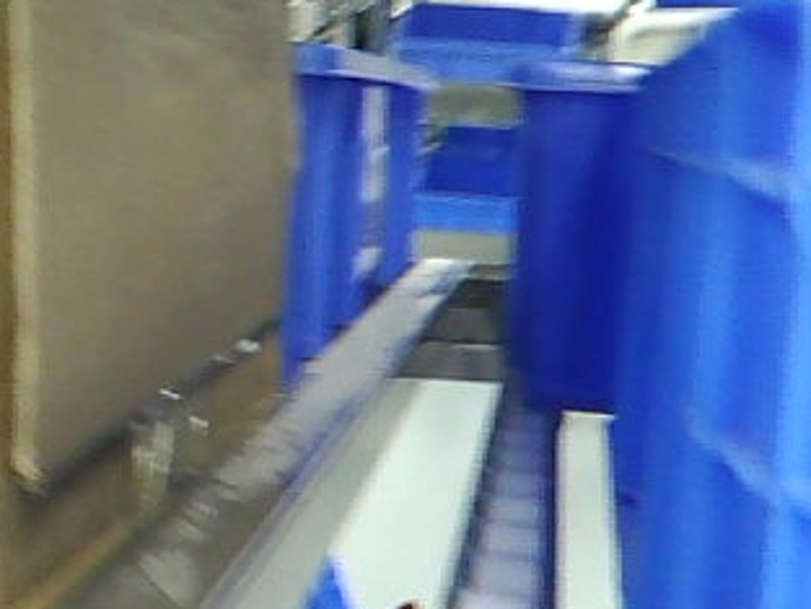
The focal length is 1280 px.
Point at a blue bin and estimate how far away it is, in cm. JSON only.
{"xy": [361, 99], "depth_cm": 70.7}
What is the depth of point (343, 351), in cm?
64.6
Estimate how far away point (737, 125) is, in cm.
24.6
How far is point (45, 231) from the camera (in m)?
0.32
